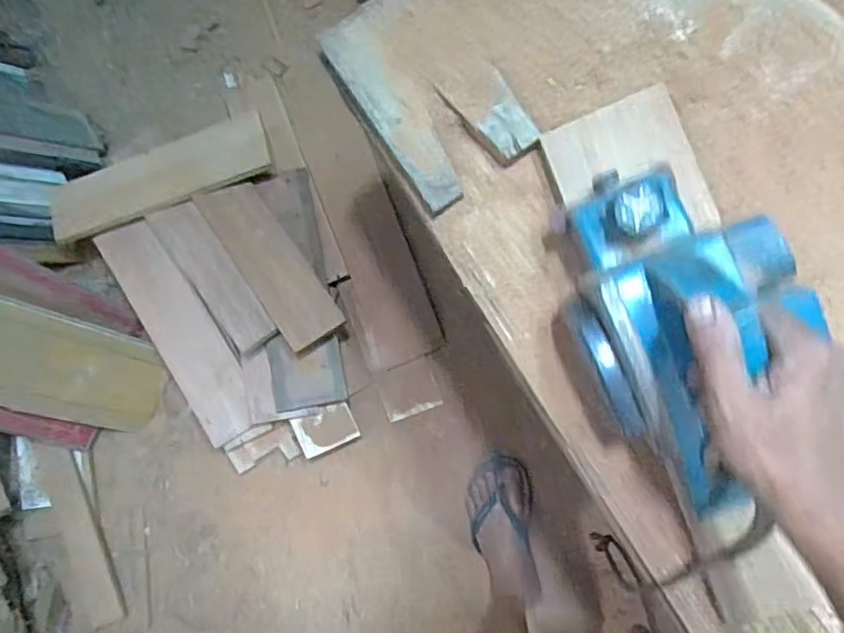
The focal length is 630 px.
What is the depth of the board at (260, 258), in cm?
112.1
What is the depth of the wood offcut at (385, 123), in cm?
57.6
